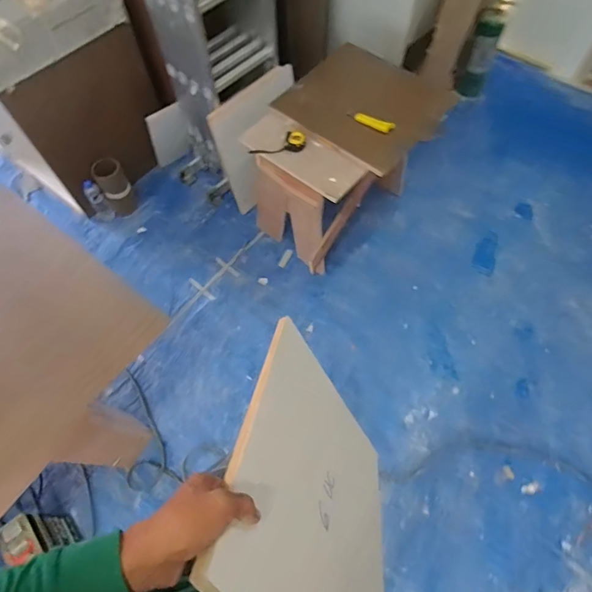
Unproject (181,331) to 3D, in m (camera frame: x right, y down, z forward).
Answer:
(-0.467, 0.143, 1.666)

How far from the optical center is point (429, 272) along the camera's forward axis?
1.777m

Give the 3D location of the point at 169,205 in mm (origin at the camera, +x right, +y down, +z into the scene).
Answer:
(-622, -442, 2008)

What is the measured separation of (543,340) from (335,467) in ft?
4.212

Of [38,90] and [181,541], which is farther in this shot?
[38,90]

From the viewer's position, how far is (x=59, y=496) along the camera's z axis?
1.361 m

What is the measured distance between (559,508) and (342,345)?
35.28 inches

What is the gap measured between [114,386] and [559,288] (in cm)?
182.0

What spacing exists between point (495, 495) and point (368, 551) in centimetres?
93.6

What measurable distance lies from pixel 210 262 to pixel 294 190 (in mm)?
585

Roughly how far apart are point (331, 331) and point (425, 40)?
125.9cm

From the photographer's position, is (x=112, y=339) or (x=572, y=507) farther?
(x=572, y=507)

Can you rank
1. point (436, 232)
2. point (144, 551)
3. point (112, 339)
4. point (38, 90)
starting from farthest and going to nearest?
point (436, 232) → point (38, 90) → point (112, 339) → point (144, 551)

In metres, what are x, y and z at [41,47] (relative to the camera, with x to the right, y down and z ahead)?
(-0.877, -0.856, 1.409)

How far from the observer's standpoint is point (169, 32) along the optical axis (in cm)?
139.2

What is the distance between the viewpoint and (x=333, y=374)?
61.25 inches

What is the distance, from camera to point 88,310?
40.10 inches

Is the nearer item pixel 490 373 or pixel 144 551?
pixel 144 551

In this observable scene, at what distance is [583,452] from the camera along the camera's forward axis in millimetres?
1419

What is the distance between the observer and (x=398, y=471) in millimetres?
1412

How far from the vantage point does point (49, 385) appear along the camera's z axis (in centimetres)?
95.9

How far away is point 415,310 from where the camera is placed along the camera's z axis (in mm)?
1688

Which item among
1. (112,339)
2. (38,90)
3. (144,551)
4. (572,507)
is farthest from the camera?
(38,90)
